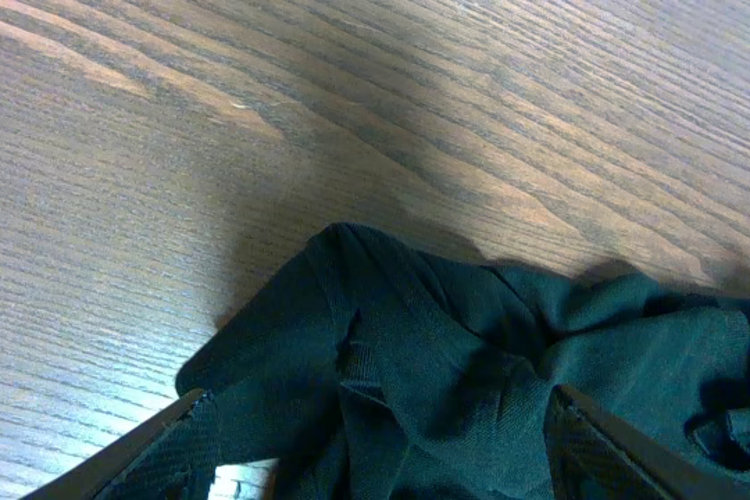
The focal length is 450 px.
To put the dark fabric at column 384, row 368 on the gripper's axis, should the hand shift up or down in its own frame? down
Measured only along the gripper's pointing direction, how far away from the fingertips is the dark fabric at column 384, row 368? 0.08 m
